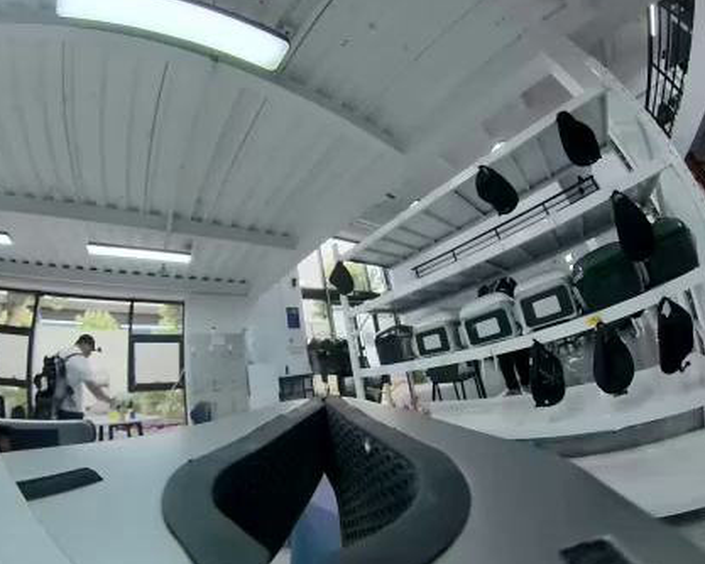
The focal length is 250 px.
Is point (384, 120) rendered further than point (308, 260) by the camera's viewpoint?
No

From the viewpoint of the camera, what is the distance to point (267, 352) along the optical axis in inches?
174.85

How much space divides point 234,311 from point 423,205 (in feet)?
13.180

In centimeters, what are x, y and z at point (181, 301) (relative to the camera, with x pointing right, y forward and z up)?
(-304.0, 398.5, -36.9)

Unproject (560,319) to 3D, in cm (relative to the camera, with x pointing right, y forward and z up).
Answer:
(93.6, 99.2, -17.4)

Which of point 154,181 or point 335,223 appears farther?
point 335,223

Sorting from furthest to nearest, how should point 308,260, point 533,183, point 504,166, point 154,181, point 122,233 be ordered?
1. point 308,260
2. point 122,233
3. point 154,181
4. point 533,183
5. point 504,166

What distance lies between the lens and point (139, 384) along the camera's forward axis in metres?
3.096

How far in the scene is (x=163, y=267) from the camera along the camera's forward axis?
11.224ft

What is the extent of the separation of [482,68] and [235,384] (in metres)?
4.853

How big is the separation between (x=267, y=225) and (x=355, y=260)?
1.589m

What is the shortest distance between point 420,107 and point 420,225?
1.092 metres

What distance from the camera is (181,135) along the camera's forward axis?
1.565 meters

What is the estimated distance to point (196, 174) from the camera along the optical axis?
1984 millimetres

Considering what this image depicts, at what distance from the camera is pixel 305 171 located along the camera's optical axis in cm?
233.2

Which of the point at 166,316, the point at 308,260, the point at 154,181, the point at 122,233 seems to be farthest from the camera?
the point at 308,260

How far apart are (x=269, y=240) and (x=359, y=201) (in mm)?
1329

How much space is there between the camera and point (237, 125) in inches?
65.12

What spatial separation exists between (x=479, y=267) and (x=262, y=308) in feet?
13.785

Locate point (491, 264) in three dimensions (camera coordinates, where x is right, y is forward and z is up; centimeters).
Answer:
(75.3, 131.6, 9.2)

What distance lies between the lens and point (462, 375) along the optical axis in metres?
2.482

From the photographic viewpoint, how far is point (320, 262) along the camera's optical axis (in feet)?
21.247
